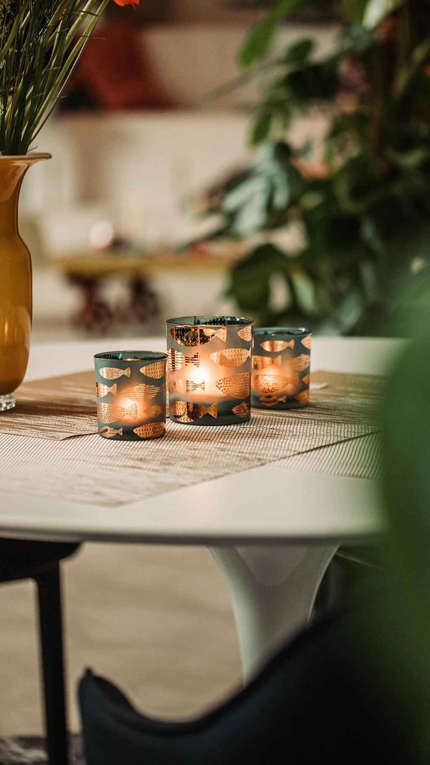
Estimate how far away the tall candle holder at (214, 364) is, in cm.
176.0
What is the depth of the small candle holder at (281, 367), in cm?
182.4
